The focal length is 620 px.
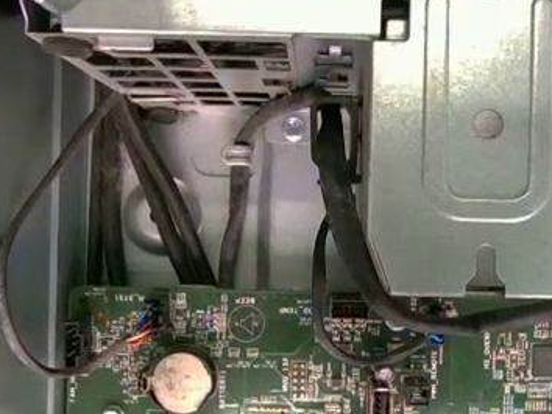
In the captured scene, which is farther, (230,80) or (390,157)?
(230,80)

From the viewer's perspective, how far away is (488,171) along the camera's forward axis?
0.13 metres

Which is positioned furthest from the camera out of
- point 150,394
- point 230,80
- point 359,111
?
point 150,394

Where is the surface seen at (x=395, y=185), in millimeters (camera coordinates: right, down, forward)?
(25, -4, 128)

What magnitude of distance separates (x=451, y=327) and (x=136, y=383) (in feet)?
0.36

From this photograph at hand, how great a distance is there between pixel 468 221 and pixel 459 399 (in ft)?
0.34

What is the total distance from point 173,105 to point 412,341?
0.384ft

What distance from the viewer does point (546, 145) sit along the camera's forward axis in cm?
12.5

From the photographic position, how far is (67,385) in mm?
217

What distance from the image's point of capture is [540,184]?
125 mm

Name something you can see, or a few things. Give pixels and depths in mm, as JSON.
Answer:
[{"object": "green motherboard", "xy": [543, 382], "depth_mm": 205}]

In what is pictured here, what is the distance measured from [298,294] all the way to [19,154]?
3.83 inches

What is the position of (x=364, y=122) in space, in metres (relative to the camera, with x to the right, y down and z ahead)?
(0.020, -0.019, 0.139)

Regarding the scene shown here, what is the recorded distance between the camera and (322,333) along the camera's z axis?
20.0 cm

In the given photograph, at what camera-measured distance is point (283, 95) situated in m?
0.20

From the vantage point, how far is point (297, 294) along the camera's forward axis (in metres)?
0.21

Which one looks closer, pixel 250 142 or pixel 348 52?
pixel 348 52

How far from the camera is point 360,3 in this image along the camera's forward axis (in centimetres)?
13.1
